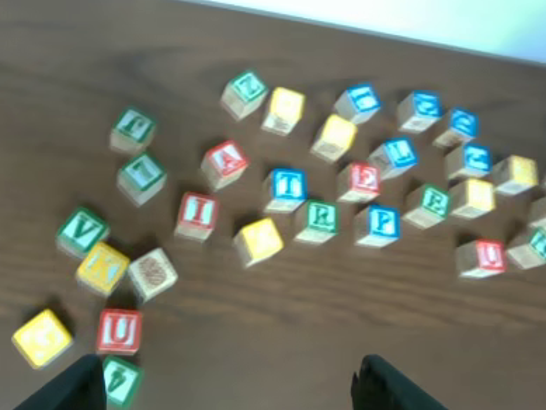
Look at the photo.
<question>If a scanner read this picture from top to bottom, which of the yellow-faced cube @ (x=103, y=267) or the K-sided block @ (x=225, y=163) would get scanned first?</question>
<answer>the K-sided block</answer>
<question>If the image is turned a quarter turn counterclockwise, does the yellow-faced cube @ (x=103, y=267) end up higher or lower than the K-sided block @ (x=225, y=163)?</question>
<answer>lower</answer>
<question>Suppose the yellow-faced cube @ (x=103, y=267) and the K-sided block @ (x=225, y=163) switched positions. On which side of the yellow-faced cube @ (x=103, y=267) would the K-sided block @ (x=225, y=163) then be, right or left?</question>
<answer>left</answer>
